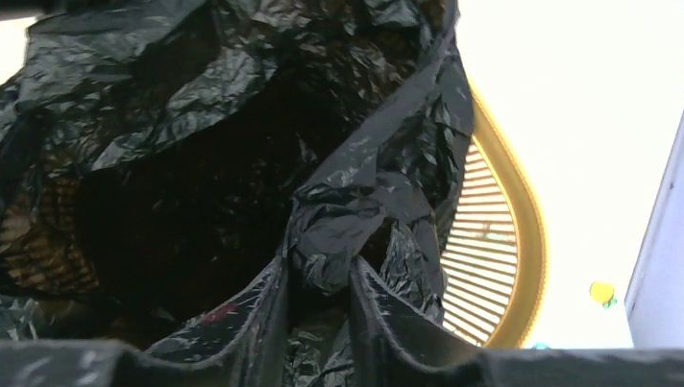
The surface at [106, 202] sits 23 cm from the camera.
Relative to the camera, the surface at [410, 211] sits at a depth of 15 cm.
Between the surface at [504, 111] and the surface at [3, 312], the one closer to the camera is the surface at [3, 312].
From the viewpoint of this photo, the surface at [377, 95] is 23 cm away.
